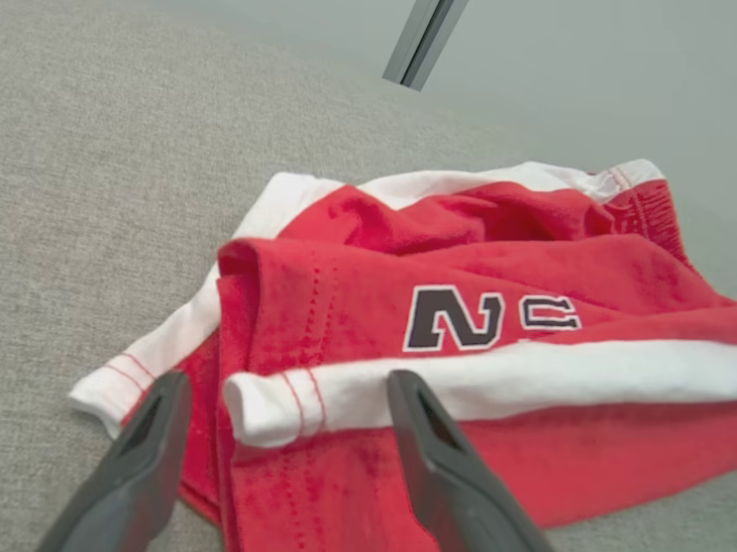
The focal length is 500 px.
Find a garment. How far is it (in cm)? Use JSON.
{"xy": [563, 301], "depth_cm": 15.2}
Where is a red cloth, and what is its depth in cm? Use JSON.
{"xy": [303, 501], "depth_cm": 11.7}
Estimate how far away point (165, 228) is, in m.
0.170
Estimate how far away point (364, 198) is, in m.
0.165
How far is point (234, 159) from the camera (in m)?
0.210
